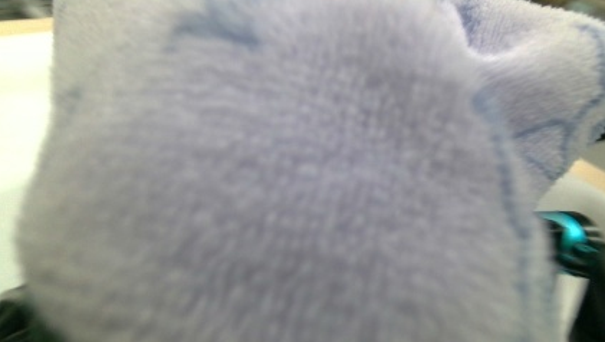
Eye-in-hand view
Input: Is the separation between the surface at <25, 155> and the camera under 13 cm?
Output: No
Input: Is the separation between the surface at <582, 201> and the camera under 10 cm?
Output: No
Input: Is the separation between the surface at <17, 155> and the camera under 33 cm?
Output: Yes
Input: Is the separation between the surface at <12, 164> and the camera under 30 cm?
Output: Yes
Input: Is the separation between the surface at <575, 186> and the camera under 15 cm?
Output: No
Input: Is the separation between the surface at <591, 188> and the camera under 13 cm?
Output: No
